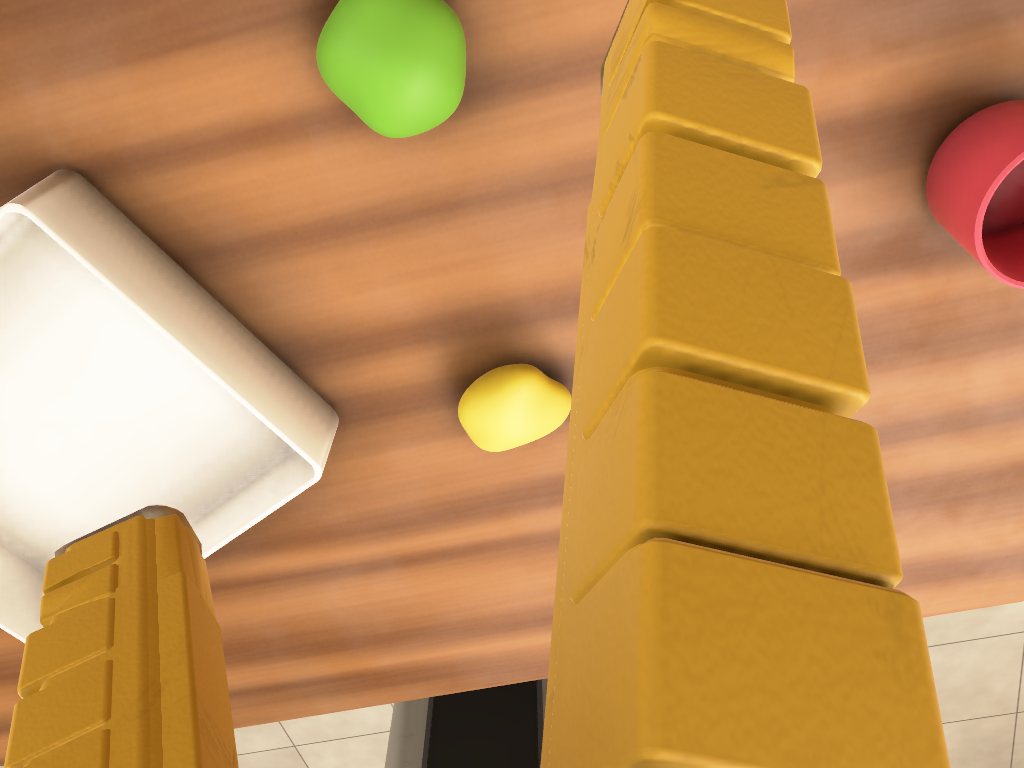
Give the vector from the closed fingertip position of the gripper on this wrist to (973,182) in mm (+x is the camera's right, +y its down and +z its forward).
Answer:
(165, -85, 156)

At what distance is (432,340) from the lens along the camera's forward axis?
0.376m

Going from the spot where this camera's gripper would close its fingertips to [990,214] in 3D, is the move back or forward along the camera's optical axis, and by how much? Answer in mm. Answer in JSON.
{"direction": "forward", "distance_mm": 197}

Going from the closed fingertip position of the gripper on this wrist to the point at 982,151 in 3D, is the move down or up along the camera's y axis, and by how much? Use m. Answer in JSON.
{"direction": "up", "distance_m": 0.097}

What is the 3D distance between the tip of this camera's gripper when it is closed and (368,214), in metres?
0.229

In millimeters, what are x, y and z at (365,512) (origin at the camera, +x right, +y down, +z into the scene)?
(-77, 67, 431)

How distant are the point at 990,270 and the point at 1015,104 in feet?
0.215

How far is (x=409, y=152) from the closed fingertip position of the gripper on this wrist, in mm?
222

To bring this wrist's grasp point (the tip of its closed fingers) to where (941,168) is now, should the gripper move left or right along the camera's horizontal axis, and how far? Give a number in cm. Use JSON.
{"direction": "right", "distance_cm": 16.5}

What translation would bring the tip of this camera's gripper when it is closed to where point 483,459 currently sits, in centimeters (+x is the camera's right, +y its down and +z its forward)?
(-1.6, 2.5, 27.1)

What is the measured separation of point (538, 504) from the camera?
0.427 meters

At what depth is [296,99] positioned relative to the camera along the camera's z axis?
0.320 m

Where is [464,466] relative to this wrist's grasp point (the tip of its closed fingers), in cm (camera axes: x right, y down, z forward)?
(-2.5, 2.9, 27.4)

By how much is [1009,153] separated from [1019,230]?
65mm

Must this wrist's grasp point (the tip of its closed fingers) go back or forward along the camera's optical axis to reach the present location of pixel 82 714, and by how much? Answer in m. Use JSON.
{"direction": "back", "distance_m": 0.037}

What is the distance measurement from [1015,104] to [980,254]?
6.2 centimetres

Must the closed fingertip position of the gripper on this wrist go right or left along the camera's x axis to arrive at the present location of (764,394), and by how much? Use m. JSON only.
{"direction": "right", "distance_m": 0.016}

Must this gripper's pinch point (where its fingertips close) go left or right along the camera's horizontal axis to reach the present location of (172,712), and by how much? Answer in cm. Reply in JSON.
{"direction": "left", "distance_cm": 4.3}

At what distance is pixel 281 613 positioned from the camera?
47.1 centimetres

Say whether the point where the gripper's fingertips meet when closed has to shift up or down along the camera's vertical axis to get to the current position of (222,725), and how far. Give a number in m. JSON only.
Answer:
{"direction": "down", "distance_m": 0.033}
